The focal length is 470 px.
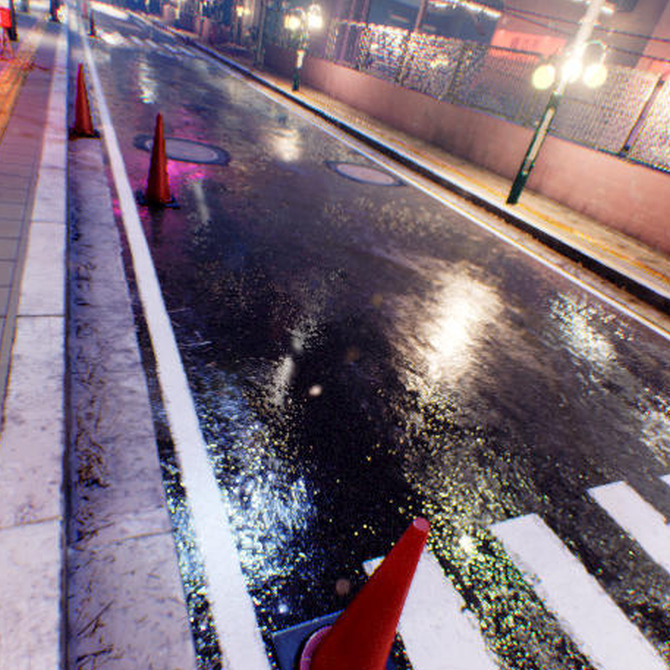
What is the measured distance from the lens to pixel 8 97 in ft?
21.6

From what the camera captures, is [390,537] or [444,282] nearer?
[390,537]

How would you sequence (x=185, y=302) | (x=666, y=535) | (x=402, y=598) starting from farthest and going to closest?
(x=185, y=302) → (x=666, y=535) → (x=402, y=598)

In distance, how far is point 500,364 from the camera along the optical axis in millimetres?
3756

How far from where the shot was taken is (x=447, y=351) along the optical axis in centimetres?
374

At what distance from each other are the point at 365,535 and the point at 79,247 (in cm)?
319

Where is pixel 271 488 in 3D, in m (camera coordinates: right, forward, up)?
(-0.30, 2.17, -0.73)

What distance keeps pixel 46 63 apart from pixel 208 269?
901 centimetres

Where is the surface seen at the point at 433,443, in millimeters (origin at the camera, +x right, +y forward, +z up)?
(573, 2733, -643)

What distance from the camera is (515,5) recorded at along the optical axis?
33441mm

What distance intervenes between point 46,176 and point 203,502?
12.6ft

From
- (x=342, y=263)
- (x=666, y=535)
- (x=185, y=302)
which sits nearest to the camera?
(x=666, y=535)

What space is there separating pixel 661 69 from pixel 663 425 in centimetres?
3214

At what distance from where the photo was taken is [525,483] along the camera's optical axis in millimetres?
2626

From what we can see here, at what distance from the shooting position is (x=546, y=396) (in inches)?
137

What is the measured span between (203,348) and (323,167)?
6.21m

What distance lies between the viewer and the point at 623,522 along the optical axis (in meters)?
2.54

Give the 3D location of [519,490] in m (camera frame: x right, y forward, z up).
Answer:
(1.01, 2.56, -0.86)

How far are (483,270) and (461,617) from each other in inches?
174

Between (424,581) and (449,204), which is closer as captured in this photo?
(424,581)

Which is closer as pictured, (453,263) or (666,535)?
(666,535)

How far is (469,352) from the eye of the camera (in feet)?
12.5

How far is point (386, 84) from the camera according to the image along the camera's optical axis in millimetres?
14086
